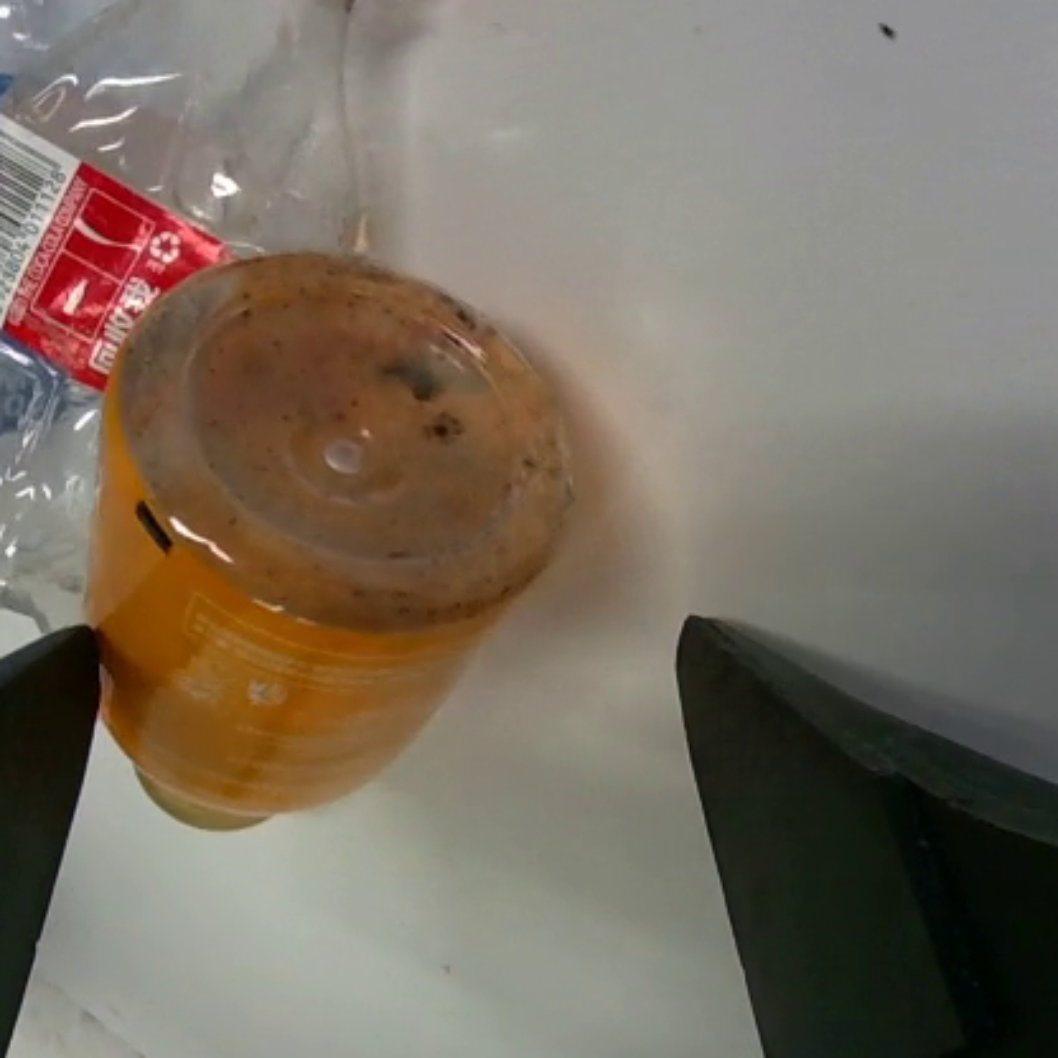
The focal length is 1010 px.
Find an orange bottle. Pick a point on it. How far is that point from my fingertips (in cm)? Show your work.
Where the fingertips would meet: at (389, 648), depth ~ 14.9 cm
Orange bottle: at (336, 487), depth ~ 12.8 cm
Ahead = object depth - fingertip depth = 12.8 - 14.9 = -2.1 cm
Right of the fingertips ~ -0.6 cm
Down from the fingertips ~ -2.3 cm
Distance = sqrt(ahead**2 + right**2 + down**2) = sqrt((-2.1)**2 + (-0.6)**2 + (-2.3)**2) = 3.2 cm
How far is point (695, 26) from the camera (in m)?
0.140
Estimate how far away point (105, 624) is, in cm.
14.1
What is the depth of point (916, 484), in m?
0.132
